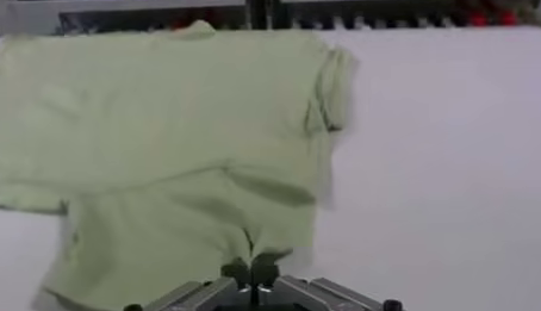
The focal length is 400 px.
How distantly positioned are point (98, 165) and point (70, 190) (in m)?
0.039

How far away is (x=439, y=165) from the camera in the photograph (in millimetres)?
334

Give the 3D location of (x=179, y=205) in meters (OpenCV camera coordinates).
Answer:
(-0.069, 0.038, 0.292)

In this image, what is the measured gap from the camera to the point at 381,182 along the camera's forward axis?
1.036 feet

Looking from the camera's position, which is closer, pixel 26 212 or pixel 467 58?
pixel 26 212

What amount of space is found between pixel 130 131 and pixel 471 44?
1.511 feet

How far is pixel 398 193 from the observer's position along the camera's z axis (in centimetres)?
30.4

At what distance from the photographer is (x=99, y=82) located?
1.654ft

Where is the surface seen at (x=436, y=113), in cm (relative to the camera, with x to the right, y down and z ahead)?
(16.3, -4.0, 40.7)

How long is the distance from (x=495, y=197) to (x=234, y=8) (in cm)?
139.3

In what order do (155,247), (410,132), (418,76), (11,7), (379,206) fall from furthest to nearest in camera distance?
(11,7) → (418,76) → (410,132) → (379,206) → (155,247)

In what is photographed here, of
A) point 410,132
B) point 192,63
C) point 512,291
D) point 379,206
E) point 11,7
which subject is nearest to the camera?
point 512,291

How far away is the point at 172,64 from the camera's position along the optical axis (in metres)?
0.546

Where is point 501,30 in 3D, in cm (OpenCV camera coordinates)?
(33.0, -17.9, 60.8)

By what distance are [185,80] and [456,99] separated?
31.1 cm

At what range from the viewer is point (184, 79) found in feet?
1.654

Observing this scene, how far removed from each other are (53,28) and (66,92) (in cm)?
144.6

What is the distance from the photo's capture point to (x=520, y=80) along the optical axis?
463mm

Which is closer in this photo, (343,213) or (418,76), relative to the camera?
(343,213)

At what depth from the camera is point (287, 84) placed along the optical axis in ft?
1.566

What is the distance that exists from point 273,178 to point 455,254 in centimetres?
13.5

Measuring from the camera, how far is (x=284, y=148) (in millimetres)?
361
